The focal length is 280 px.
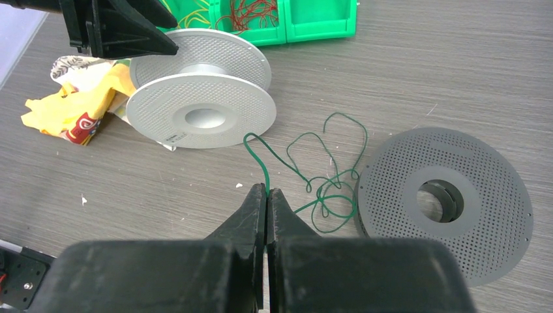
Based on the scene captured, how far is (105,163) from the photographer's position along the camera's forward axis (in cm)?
51.0

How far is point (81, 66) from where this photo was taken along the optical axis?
57.9 cm

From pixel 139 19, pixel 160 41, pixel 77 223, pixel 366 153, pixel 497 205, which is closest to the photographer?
pixel 139 19

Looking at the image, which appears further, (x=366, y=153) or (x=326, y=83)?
(x=326, y=83)

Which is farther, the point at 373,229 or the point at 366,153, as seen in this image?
the point at 366,153

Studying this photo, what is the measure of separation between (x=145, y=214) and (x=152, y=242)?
1.582 feet

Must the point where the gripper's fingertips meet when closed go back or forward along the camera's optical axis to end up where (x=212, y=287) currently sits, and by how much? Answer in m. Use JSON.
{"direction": "back", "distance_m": 0.115}

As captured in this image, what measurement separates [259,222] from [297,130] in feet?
1.29

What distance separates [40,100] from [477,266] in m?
0.77

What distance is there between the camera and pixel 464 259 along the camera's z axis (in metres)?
0.32

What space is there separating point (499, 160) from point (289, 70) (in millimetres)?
348

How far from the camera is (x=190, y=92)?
0.33m

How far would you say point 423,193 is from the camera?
413mm

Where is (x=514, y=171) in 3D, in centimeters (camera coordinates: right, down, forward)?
(29.9, 1.5, 34.6)

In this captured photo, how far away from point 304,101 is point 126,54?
0.29 m

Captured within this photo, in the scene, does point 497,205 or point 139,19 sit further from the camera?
point 497,205

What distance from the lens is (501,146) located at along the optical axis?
423mm

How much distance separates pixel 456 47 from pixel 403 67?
0.10 metres

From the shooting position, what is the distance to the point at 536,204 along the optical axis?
0.39 metres

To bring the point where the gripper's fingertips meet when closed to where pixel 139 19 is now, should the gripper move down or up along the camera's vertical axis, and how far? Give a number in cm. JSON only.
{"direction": "up", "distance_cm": 15.6}

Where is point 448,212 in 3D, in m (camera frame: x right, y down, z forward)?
(0.241, 0.071, 0.382)

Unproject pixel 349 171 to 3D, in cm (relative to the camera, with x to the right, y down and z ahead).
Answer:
(12.0, 1.9, 44.4)

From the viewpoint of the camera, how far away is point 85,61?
1.889 ft

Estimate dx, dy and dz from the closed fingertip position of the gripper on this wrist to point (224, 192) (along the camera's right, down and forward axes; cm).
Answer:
(-7.6, 3.5, 31.2)

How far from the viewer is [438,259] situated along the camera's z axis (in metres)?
0.03

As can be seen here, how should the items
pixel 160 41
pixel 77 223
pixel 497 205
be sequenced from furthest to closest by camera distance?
pixel 77 223
pixel 497 205
pixel 160 41

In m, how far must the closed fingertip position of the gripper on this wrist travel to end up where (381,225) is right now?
0.25
